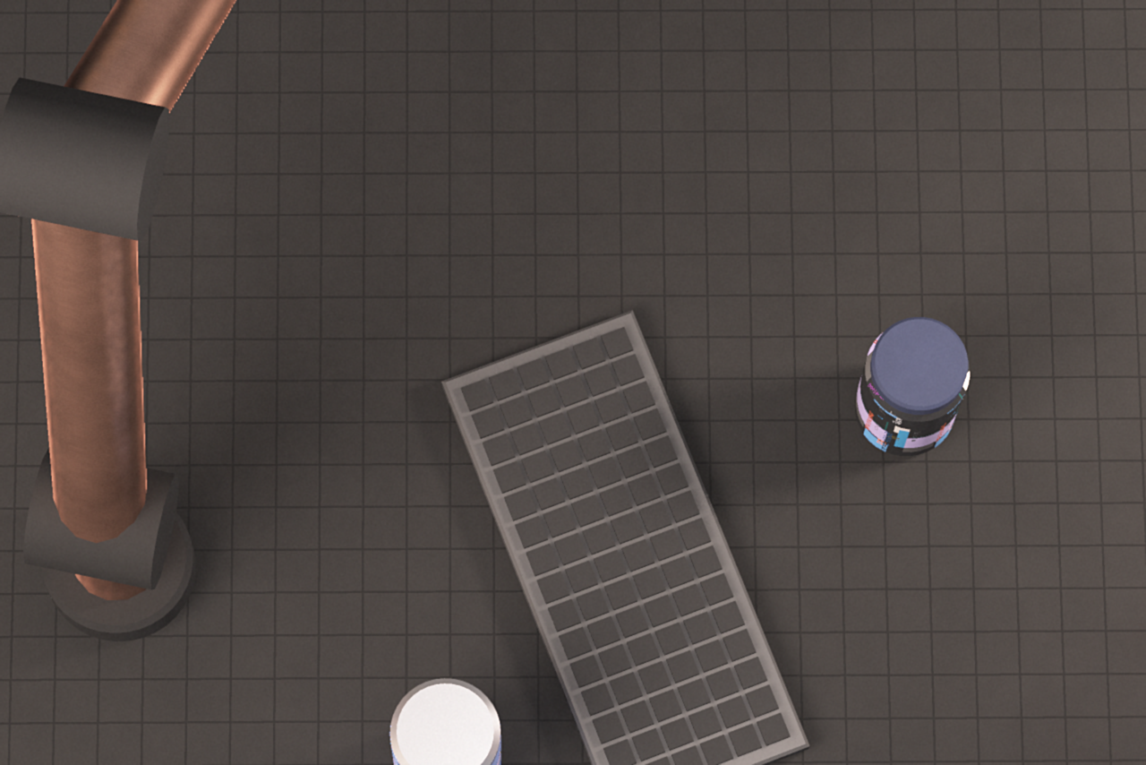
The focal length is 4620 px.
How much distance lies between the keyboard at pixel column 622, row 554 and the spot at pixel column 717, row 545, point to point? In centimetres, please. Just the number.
6
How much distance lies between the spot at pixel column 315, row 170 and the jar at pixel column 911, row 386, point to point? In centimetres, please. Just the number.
43
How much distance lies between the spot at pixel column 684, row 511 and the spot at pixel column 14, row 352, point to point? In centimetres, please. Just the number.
44
